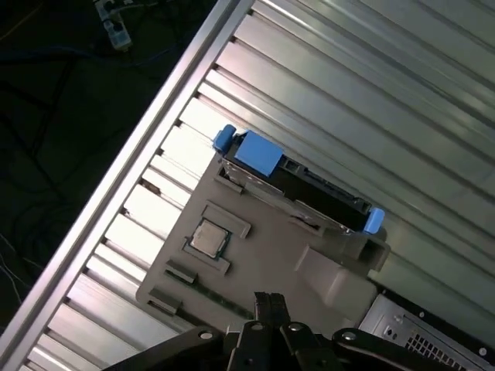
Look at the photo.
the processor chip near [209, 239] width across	3cm
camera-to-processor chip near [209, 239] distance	33cm
